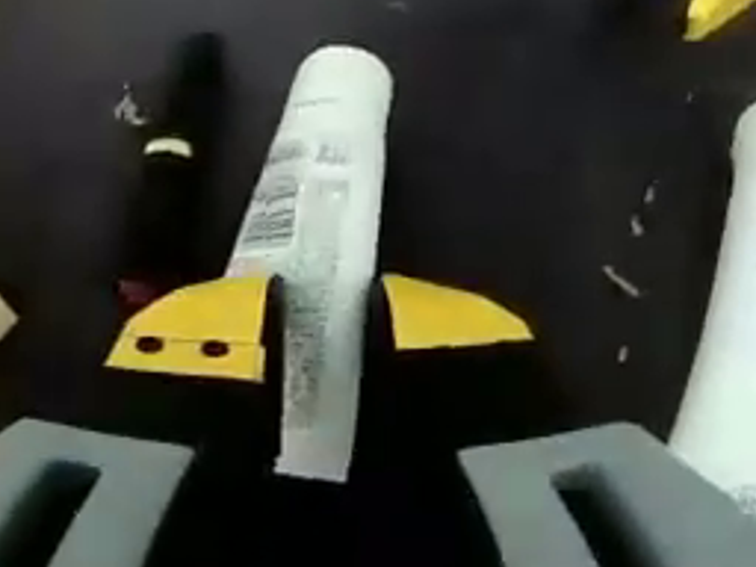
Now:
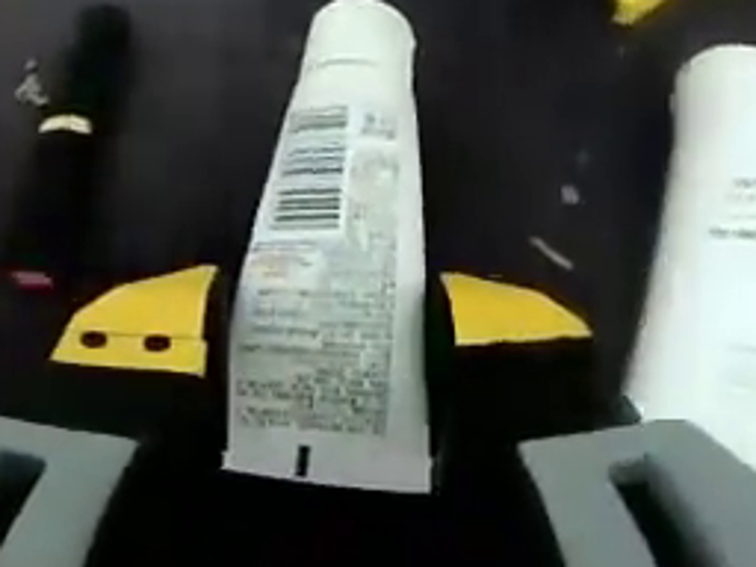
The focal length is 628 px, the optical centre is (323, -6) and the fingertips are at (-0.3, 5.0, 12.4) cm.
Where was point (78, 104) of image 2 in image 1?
[177, 128]
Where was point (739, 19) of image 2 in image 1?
out of view
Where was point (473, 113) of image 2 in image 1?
[543, 147]
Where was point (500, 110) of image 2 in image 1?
[572, 146]
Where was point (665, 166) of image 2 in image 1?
[726, 206]
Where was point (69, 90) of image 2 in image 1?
[168, 113]
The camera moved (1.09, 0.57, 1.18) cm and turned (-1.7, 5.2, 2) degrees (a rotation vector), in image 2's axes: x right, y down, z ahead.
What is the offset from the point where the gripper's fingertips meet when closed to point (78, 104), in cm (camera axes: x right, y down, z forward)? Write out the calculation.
Match in image 1: (177, 128)
Lens distortion: too large to triangulate
Depth ≈ 16.5 cm
Right of the camera ≈ -6.9 cm
Down from the camera ≈ 3.1 cm
Offset = (right, down, depth) − fingertips = (-6.9, 3.1, 16.5) − (-0.3, 5.0, 12.4) = (-6.6, -1.9, 4.1) cm
If I closed now, would that point be between the fingertips? no
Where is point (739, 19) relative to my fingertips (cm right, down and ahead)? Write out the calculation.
Match in image 1: out of view, so can't triangulate
Depth ≈ 17.5 cm
Right of the camera ≈ 13.8 cm
Down from the camera ≈ 0.8 cm
Offset = (right, down, depth) − fingertips = (13.8, 0.8, 17.5) − (-0.3, 5.0, 12.4) = (14.1, -4.2, 5.1) cm
If I closed now, would that point be between the fingertips? no
